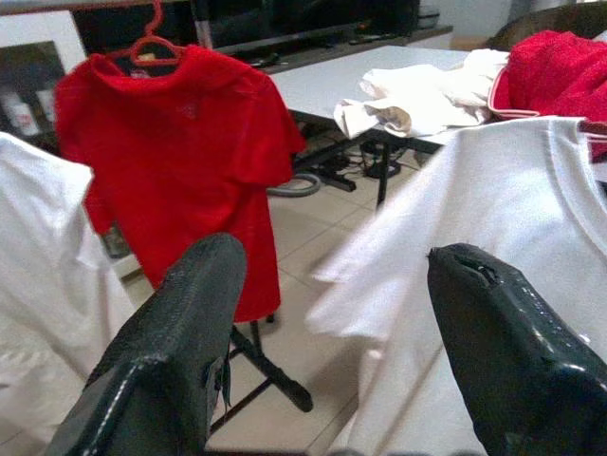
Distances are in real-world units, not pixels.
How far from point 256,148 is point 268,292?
354 millimetres

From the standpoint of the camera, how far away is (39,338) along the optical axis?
1.736 feet

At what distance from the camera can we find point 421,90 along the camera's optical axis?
1.937 feet

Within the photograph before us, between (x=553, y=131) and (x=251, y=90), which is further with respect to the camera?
(x=251, y=90)

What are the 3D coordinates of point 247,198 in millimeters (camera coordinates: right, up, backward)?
(-114, 59, -702)

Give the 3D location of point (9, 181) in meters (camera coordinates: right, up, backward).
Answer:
(-0.359, 0.059, -0.458)

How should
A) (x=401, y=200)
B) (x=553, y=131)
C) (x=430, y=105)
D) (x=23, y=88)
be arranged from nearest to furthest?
1. (x=553, y=131)
2. (x=401, y=200)
3. (x=430, y=105)
4. (x=23, y=88)

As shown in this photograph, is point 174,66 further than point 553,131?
Yes

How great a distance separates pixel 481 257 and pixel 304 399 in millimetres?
956

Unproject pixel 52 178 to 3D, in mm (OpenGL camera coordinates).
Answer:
(-301, 62, -449)

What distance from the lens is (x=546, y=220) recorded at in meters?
0.30

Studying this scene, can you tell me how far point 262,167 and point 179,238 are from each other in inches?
9.00

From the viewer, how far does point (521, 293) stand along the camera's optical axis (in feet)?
0.23

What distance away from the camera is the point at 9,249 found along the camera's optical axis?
0.51 metres

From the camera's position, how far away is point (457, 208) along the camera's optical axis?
14.15 inches

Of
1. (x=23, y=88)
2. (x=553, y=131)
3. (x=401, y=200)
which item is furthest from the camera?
(x=23, y=88)

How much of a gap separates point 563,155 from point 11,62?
3.800 feet

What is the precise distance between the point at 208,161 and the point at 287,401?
63.3 centimetres

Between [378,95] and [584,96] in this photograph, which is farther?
[378,95]

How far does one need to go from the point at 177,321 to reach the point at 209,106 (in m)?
0.60

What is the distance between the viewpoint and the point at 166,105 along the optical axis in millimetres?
602

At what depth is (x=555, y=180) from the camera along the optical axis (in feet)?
0.98

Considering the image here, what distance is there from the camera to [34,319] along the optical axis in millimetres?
551
